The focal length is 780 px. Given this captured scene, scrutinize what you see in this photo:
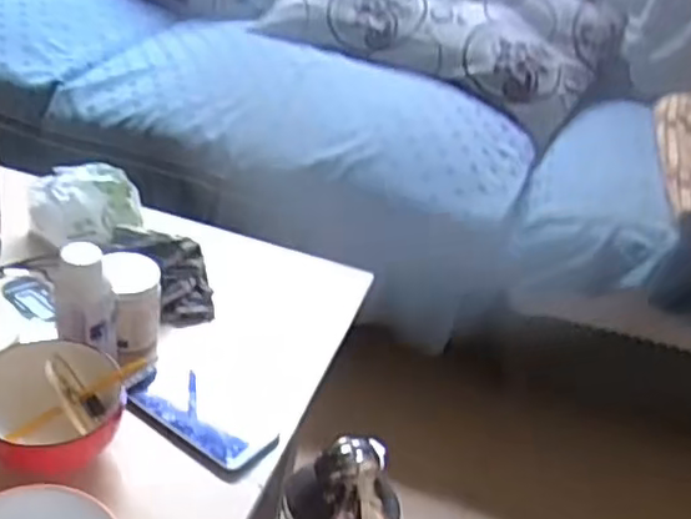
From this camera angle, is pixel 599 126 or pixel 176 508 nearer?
pixel 176 508

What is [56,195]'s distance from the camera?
91.3 cm

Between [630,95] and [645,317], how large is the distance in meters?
0.65

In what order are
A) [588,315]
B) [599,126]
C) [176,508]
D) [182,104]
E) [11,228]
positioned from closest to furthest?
[176,508], [11,228], [588,315], [182,104], [599,126]

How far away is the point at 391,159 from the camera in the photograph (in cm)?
146.8

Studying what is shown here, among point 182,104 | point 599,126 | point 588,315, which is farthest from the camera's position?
point 599,126

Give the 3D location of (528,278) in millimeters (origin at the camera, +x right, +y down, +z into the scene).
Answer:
(310, 40, 1440)

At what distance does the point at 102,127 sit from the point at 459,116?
2.351 feet

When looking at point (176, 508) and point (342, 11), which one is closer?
point (176, 508)

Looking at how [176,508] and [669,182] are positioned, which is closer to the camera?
[176,508]

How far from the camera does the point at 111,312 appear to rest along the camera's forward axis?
0.74 metres

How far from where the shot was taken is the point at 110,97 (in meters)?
1.64

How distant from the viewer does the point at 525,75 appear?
5.803 ft

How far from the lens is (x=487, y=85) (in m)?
1.75

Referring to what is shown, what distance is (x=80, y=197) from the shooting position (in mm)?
922

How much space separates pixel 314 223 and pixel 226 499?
0.87 meters

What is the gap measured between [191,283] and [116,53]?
117.0 cm

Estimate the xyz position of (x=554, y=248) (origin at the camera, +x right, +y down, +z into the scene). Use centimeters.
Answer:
(34.4, -1.1, 141.5)

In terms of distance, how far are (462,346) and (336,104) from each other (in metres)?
0.53

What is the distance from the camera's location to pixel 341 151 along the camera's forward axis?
59.31 inches

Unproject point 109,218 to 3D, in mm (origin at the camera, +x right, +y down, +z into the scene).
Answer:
(-290, -51, 937)

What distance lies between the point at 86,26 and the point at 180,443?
148.0cm

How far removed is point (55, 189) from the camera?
0.92m
